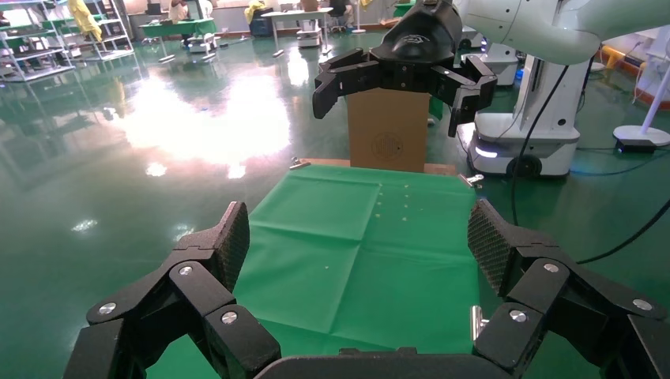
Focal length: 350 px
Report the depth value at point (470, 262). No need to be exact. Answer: Roughly 87 centimeters.
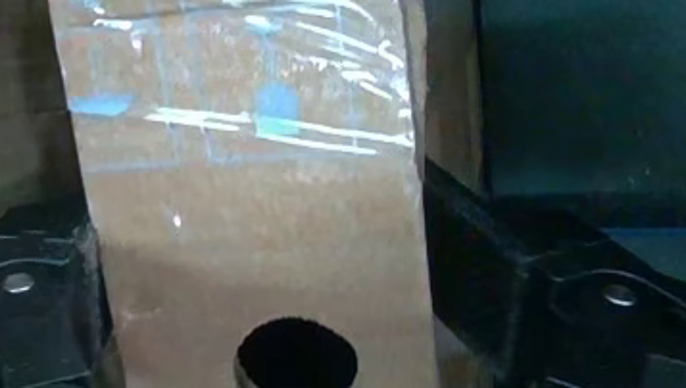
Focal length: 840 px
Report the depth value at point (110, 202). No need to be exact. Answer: Roughly 13 centimeters.
